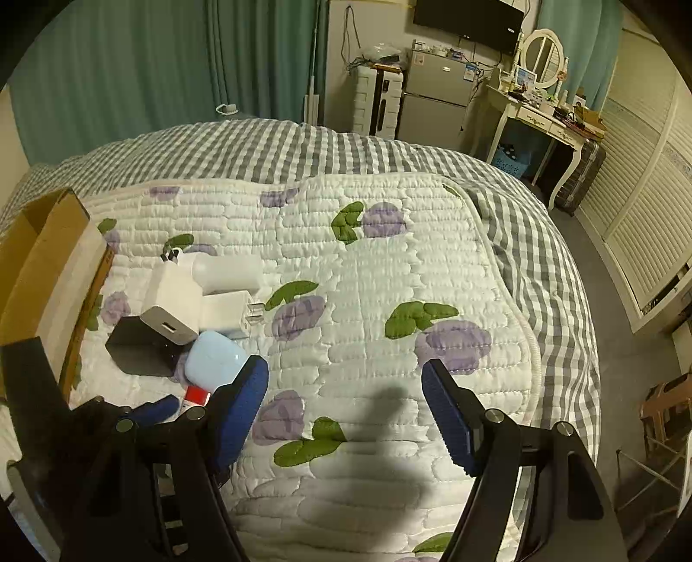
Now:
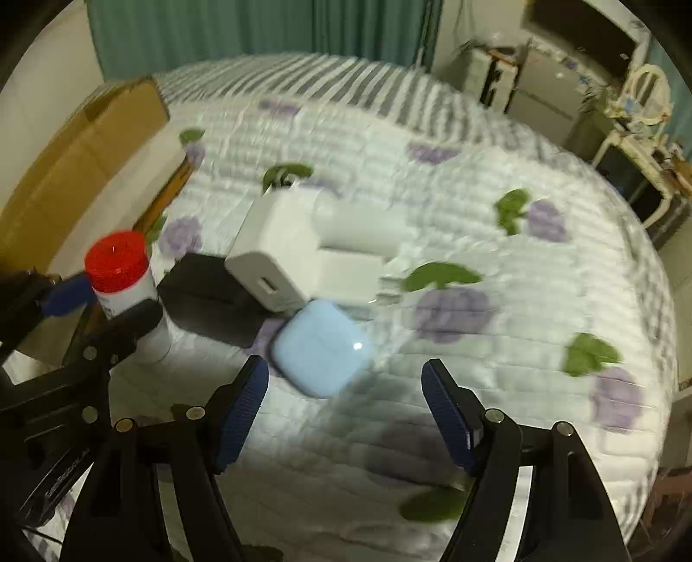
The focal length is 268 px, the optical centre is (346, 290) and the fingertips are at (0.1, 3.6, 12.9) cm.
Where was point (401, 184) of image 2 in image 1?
[258, 229]
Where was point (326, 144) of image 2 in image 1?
[199, 213]
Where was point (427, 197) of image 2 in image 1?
[278, 234]
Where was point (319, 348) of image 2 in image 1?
[210, 363]
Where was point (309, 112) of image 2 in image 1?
[185, 190]
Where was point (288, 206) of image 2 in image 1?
[174, 270]
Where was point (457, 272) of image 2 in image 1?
[303, 285]
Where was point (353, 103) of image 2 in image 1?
[218, 172]
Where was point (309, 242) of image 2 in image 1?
[194, 293]
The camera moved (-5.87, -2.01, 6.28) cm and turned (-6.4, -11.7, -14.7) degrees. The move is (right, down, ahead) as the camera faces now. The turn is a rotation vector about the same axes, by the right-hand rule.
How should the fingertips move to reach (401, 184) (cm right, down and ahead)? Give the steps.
Same point in image 1: (258, 229)
Lens distortion: too large to triangulate
Depth ≈ 19.5 cm
Right of the camera ≈ 4.3 cm
Down from the camera ≈ -8.3 cm
From the fingertips = (right, down, depth) - fingertips = (4.3, -8.3, 19.5) - (0.1, 3.6, 12.9) = (4.2, -11.9, 6.6) cm
Would closing now pinch that exact spot? no
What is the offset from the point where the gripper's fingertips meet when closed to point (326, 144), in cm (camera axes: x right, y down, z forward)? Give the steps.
Same point in image 1: (199, 213)
Lens distortion: too large to triangulate
Depth ≈ 19.2 cm
Right of the camera ≈ -1.6 cm
Down from the camera ≈ -11.8 cm
From the fingertips = (right, down, depth) - fingertips = (-1.6, -11.8, 19.2) - (0.1, 3.6, 12.9) = (-1.7, -15.4, 6.3) cm
Would closing now pinch that exact spot? no
